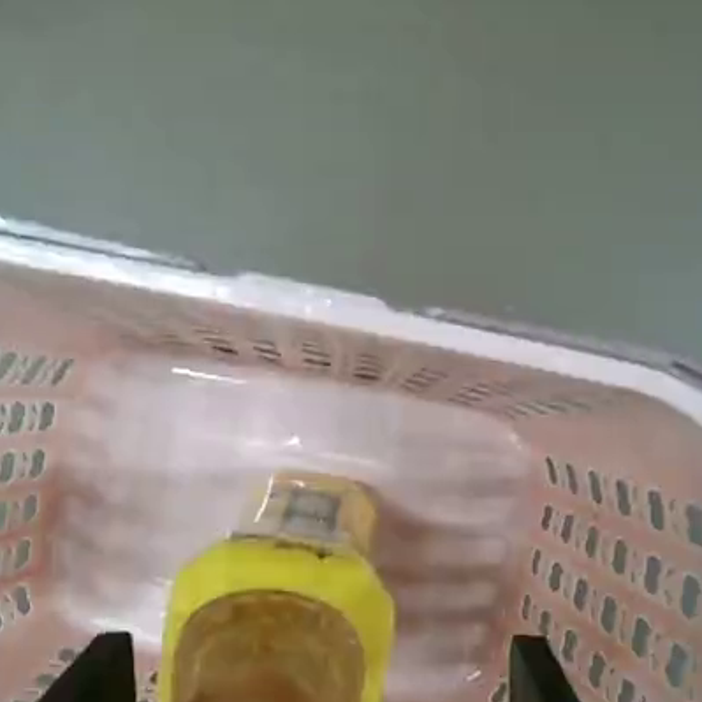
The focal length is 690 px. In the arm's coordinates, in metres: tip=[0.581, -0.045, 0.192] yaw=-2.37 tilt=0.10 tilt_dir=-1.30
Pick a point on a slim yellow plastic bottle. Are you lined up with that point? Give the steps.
Slim yellow plastic bottle: pixel (278, 632)
Spot straight below the gripper: (325, 646)
Gap right in the image ≈ -0.011 m
Gap up in the image ≈ 0.003 m
Image right, in the arm's axes = (cos(yaw), sin(yaw)) = (cos(-2.37), sin(-2.37)) = (-0.717, -0.697)
Image up, in the arm's axes = (-sin(yaw), cos(yaw)) = (0.697, -0.717)
Move = gap right × image right + gap up × image up = -0.011 × (-0.717, -0.697) + 0.003 × (0.697, -0.717) = (0.010, 0.006) m
New position = tip + move = (0.581, -0.045) + (0.010, 0.006) = (0.591, -0.039) m
Distance to move = √(0.010² + 0.006²) = 0.012 m
Lined up (within 0.02 m)? 0.012 < 0.02, so yes
